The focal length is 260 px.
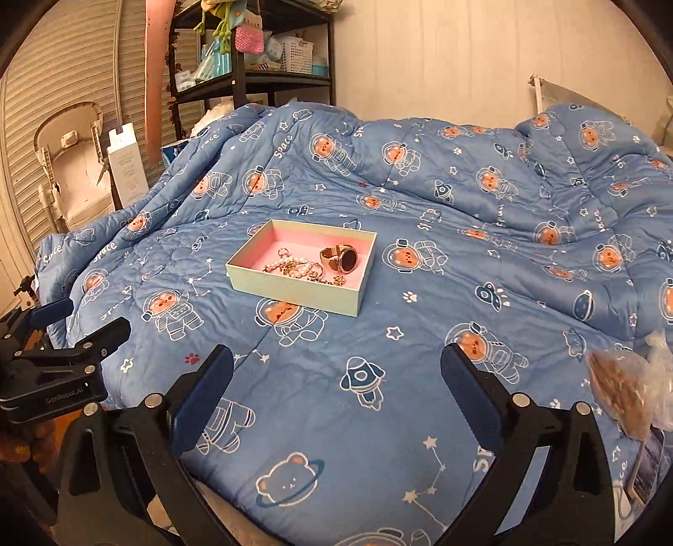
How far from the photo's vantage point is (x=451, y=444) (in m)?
0.187

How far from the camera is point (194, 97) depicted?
0.831 m

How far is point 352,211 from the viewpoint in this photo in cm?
58.7

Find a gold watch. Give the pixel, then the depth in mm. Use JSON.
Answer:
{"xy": [342, 259], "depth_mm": 393}

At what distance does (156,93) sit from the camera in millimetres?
676

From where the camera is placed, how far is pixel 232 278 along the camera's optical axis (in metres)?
0.366

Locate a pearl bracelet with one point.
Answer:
[290, 267]

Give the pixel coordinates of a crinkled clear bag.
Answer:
[627, 387]

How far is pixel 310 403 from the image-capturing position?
23.4cm

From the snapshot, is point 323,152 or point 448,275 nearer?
point 448,275

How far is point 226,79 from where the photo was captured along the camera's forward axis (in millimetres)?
707

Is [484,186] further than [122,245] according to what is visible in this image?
Yes

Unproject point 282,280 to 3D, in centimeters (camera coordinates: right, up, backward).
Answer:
(-7.1, -1.3, -33.6)

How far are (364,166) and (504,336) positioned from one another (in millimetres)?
506

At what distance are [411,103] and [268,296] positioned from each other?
4.416ft

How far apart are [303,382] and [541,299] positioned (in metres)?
0.379

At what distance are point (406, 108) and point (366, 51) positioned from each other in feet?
1.406

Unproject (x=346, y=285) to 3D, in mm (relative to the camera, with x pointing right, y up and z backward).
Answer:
(16, -22, -389)

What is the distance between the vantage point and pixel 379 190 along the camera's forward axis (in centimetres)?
63.6

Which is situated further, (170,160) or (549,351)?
(170,160)
